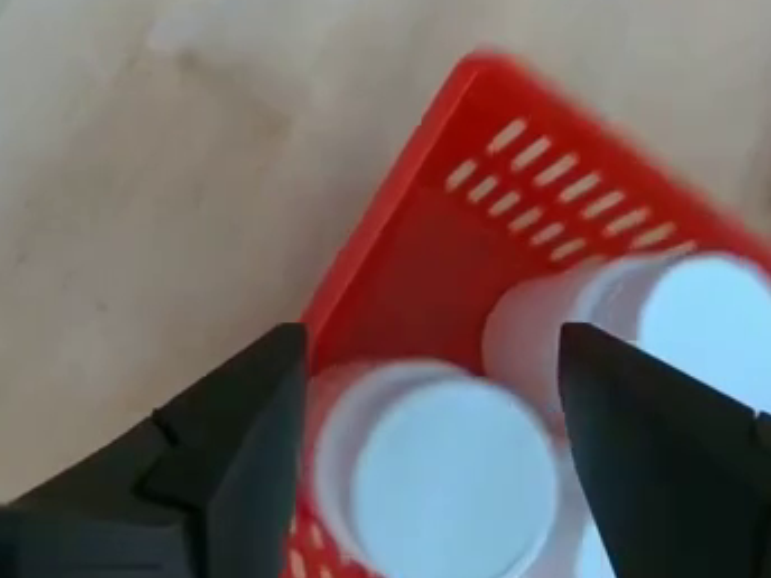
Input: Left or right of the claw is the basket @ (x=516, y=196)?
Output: right
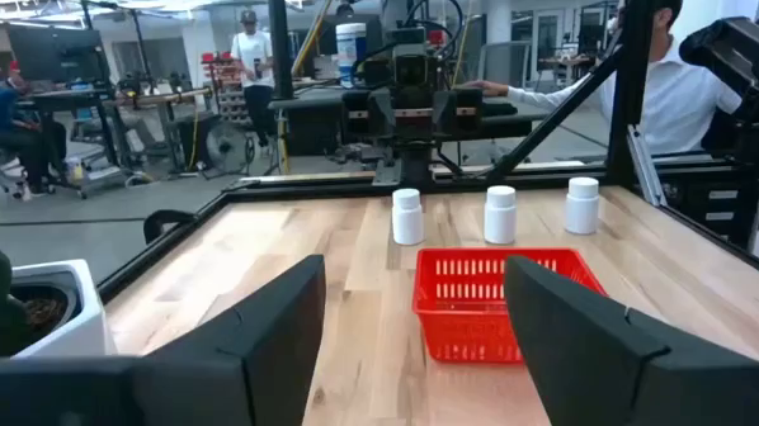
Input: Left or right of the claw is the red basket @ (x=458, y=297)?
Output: right
